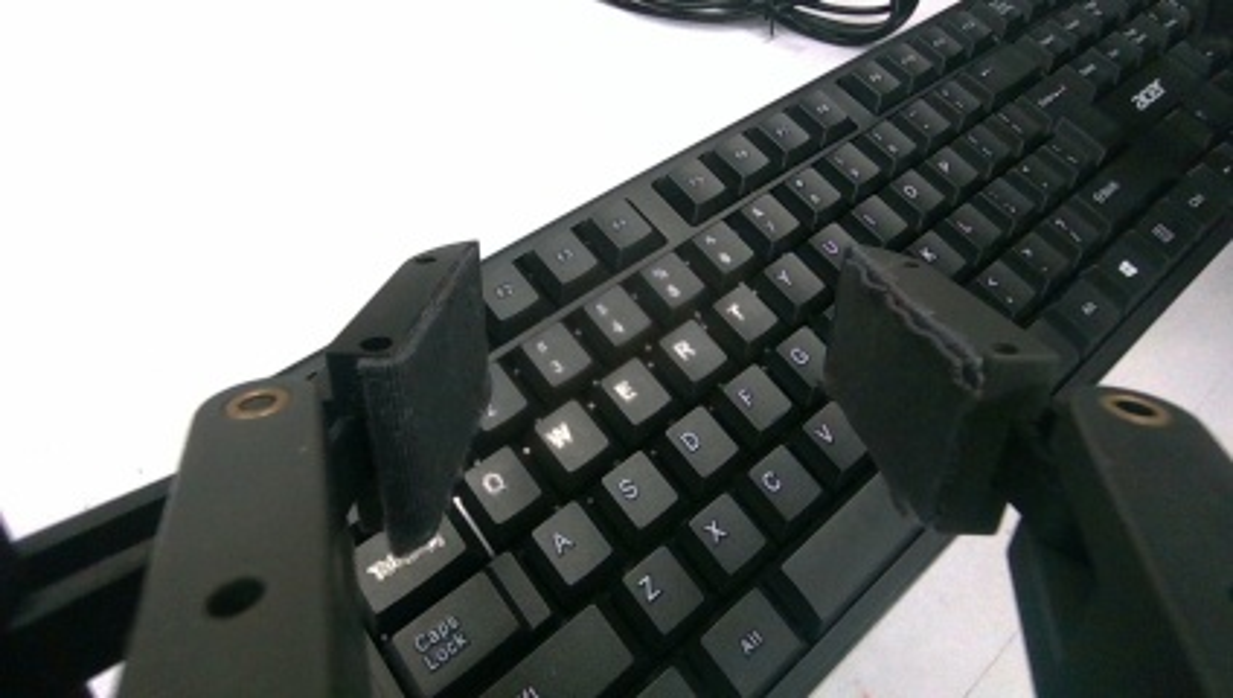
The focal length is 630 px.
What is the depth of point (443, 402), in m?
0.09
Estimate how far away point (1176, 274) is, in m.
0.20
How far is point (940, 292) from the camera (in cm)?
8.9
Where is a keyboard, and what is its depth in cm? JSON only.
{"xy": [673, 551], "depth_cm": 13.6}
